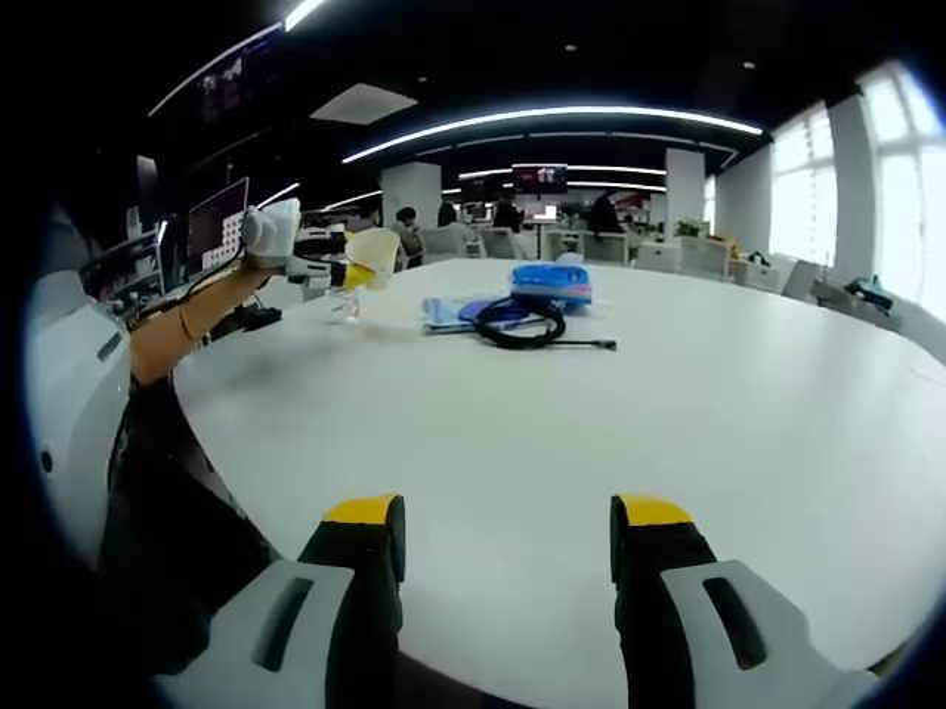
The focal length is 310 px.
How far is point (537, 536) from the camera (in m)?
0.15
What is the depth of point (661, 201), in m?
4.85
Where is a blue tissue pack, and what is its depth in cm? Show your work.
Pixel: (553, 281)
Opposite edges: (511, 279), (591, 286)
Size in the image = √((591 - 511)² + (286 - 279)²) = 80 px
Actual size ≈ 13.2 cm
Depth = focal length · actual size / size in the image = 310 · 13.2 / 80 = 51.1 cm
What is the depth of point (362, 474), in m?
0.19
